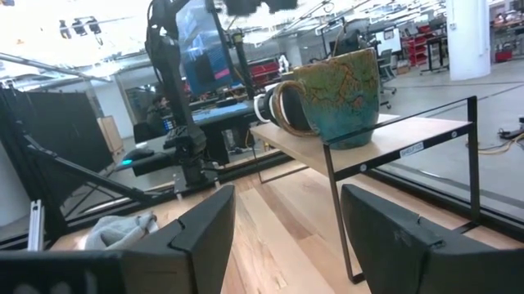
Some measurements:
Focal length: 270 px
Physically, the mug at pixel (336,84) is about 12.8 centimetres in length.
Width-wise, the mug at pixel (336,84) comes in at 9.0 centimetres.
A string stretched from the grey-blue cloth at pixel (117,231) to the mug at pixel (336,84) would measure 50.1 centimetres.
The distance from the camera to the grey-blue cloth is 53.0 centimetres.
